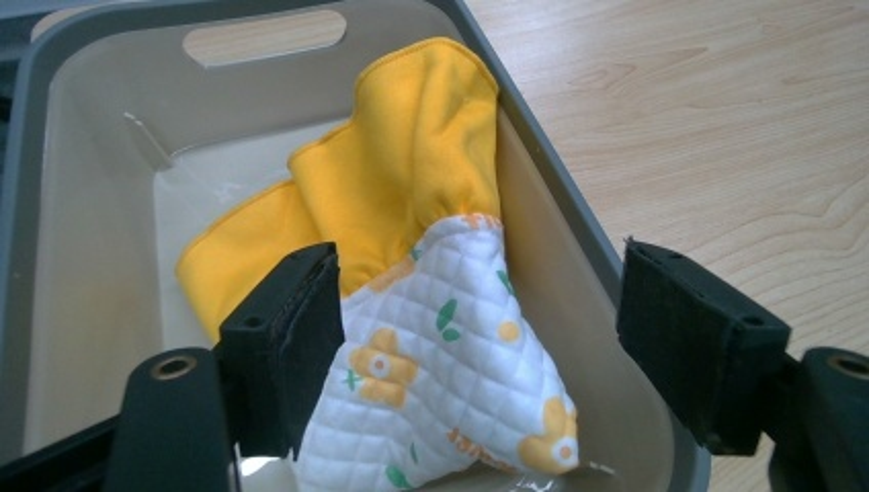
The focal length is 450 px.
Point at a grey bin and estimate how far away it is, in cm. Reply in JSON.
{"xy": [134, 117], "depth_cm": 23.3}
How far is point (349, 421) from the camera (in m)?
0.175
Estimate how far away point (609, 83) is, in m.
0.331
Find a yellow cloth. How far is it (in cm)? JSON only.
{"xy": [396, 173], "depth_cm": 17.3}
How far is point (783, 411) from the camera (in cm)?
6.5
